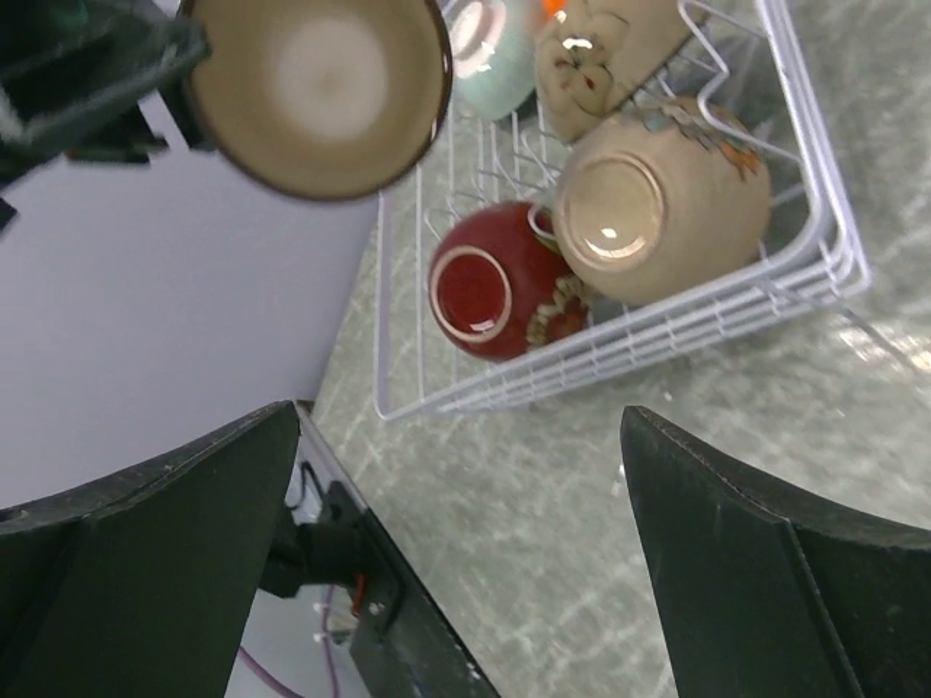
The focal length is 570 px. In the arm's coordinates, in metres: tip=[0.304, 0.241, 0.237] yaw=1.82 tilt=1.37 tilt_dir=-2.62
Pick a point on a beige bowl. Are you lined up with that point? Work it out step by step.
Beige bowl: pixel (661, 204)
Where the gripper would land if it went straight down: (834, 484)
Gap right in the picture ≈ -0.008 m
Gap up in the picture ≈ 0.119 m
Picture right, in the arm's axes = (cos(yaw), sin(yaw)) = (cos(1.82), sin(1.82)) = (-0.247, 0.969)
Picture up, in the arm's axes = (-sin(yaw), cos(yaw)) = (-0.969, -0.247)
Move = gap right * picture right + gap up * picture up = -0.008 * (-0.247, 0.969) + 0.119 * (-0.969, -0.247) = (-0.113, -0.037) m
Target = tip + move = (0.304, 0.241) + (-0.113, -0.037) = (0.191, 0.204) m
Length of the move = sqrt((-0.113)^2 + (-0.037)^2) = 0.119 m
Lined up (within 0.02 m)? 0.119 >= 0.02, so no
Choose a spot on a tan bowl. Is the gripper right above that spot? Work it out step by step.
Tan bowl: pixel (322, 95)
Where the gripper would land if it went straight down: (834, 484)
Gap right in the picture ≈ -0.085 m
Gap up in the picture ≈ 0.162 m
Picture right, in the arm's axes = (cos(yaw), sin(yaw)) = (cos(1.82), sin(1.82)) = (-0.247, 0.969)
Picture up, in the arm's axes = (-sin(yaw), cos(yaw)) = (-0.969, -0.247)
Move = gap right * picture right + gap up * picture up = -0.085 * (-0.247, 0.969) + 0.162 * (-0.969, -0.247) = (-0.136, -0.122) m
Target = tip + move = (0.304, 0.241) + (-0.136, -0.122) = (0.168, 0.119) m
Length of the move = sqrt((-0.136)^2 + (-0.122)^2) = 0.183 m
Lined up (within 0.02 m)? 0.183 >= 0.02, so no
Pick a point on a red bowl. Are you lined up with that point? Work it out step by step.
Red bowl: pixel (505, 297)
Where the gripper would land if it went straight down: (834, 484)
Gap right in the picture ≈ -0.120 m
Gap up in the picture ≈ 0.113 m
Picture right, in the arm's axes = (cos(yaw), sin(yaw)) = (cos(1.82), sin(1.82)) = (-0.247, 0.969)
Picture up, in the arm's axes = (-sin(yaw), cos(yaw)) = (-0.969, -0.247)
Move = gap right * picture right + gap up * picture up = -0.120 * (-0.247, 0.969) + 0.113 * (-0.969, -0.247) = (-0.080, -0.144) m
Target = tip + move = (0.304, 0.241) + (-0.080, -0.144) = (0.224, 0.097) m
Length of the move = sqrt((-0.080)^2 + (-0.144)^2) = 0.165 m
Lined up (within 0.02 m)? 0.165 >= 0.02, so no
